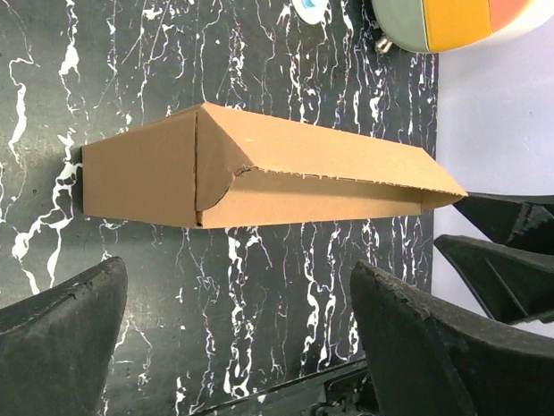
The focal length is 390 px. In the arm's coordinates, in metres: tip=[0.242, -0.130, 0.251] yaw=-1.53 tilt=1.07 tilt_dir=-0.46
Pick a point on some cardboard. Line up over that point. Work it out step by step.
Cardboard: pixel (220, 167)
Going straight down, the gripper lands at: (56, 239)
Offset right in the image ≈ 0.022 m
Offset up in the image ≈ 0.043 m
Image right, in the arm's axes = (cos(yaw), sin(yaw)) = (cos(-1.53), sin(-1.53)) = (0.041, -0.999)
Image up, in the arm's axes = (-sin(yaw), cos(yaw)) = (0.999, 0.041)
Move = offset right × image right + offset up × image up = 0.022 × (0.041, -0.999) + 0.043 × (0.999, 0.041) = (0.044, -0.020) m
Target = tip + move = (0.242, -0.130) + (0.044, -0.020) = (0.286, -0.150) m
Length of the move = √(0.044² + (-0.020)²) = 0.048 m
Lined up to begin with (within 0.02 m)? 0.048 ≥ 0.02, so no
